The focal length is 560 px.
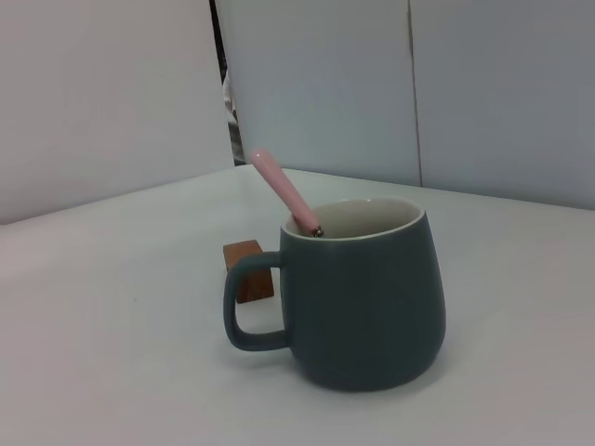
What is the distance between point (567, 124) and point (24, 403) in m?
0.498

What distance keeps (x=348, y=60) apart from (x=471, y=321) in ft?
1.534

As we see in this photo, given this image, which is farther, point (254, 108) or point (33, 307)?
point (254, 108)

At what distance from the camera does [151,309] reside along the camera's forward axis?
439 millimetres

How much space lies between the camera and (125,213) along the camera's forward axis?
2.507ft

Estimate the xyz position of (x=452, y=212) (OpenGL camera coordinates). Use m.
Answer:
(0.154, 0.012, -0.586)

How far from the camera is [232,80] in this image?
960mm

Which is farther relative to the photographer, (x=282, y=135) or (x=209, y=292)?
(x=282, y=135)

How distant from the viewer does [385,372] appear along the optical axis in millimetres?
291

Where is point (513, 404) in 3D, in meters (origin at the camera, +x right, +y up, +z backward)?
(0.102, -0.088, -0.276)

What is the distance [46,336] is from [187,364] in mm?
133

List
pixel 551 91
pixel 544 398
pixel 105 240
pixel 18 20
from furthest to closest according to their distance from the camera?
pixel 18 20 → pixel 105 240 → pixel 551 91 → pixel 544 398

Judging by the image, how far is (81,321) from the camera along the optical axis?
0.435m

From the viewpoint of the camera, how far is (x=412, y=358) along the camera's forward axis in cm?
29.3

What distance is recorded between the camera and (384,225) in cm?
33.0

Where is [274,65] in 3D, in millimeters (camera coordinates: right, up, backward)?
(-44, 242, -861)

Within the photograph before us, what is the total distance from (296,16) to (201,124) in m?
0.250

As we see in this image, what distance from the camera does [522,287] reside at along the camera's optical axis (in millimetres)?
397

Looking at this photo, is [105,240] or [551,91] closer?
[551,91]

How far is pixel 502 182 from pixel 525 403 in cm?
37.1

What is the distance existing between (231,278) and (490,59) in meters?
0.405

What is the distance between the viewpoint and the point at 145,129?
881mm

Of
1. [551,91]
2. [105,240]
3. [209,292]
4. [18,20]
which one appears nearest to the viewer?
[209,292]
